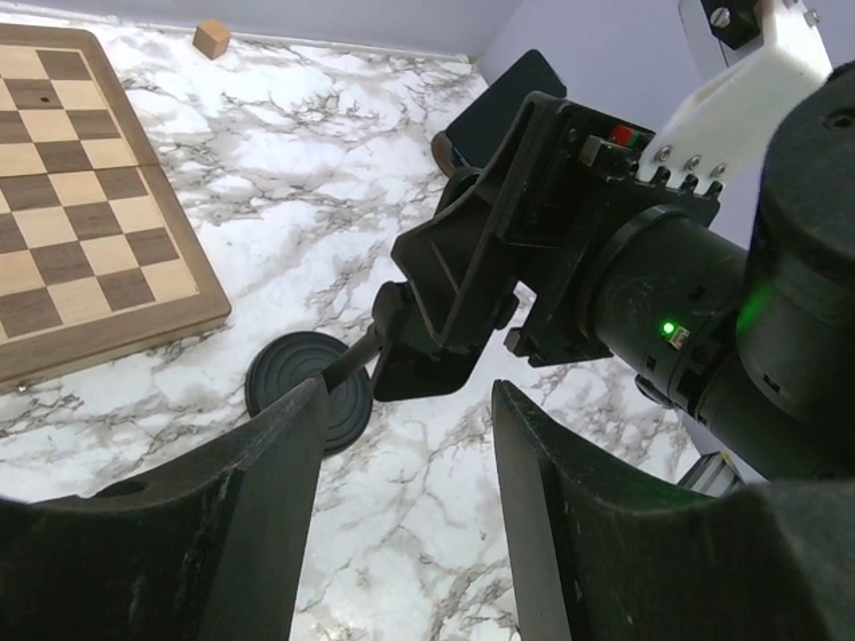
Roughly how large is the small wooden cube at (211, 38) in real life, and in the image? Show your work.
True size ≈ 3.5 cm
Endpoints: (200, 50), (223, 26)
Size in pixels = √((223 - 200)² + (50 - 26)²) = 33 px
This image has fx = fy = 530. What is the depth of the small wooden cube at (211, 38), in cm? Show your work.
Distance = focal length · true size / size in pixels = 530 · 3.5 / 33 = 56.2 cm
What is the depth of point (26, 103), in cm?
39.8
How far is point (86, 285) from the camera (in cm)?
36.9
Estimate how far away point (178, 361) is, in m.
0.408
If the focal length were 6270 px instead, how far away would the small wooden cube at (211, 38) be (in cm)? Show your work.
Distance = focal length · true size / size in pixels = 6270 · 3.5 / 33 = 665.0 cm
